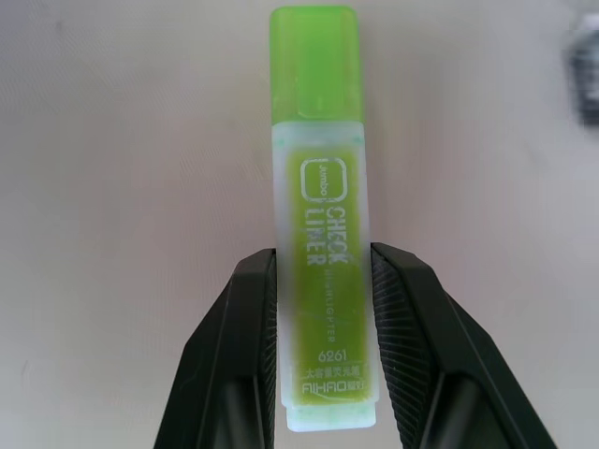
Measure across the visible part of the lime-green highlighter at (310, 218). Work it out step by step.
Physical size ≈ 2.2 cm
Opposite edges: (276, 220), (368, 215)
Size in the image = √((368 − 276)² + (220 − 215)²) = 92 px
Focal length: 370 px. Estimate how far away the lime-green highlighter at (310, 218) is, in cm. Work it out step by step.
Distance = focal length × physical size / size in the image = 370 × 2.2 / 92 = 8.8 cm
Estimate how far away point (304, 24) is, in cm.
9.1
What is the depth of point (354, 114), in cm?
9.1
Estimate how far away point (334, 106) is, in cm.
9.0
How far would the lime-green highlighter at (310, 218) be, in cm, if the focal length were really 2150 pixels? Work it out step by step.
Distance = focal length × physical size / size in the image = 2150 × 2.2 / 92 = 51.4 cm
